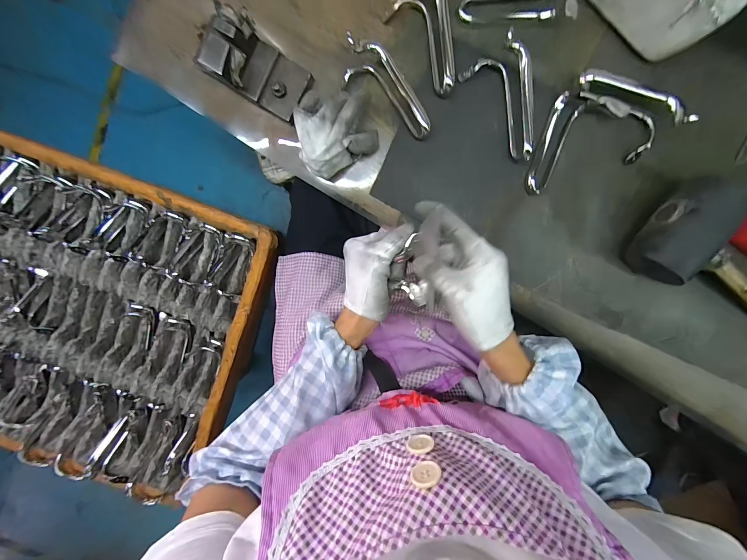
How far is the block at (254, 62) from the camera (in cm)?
35.5
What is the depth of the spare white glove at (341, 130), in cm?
36.1
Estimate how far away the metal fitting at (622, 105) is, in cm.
37.0
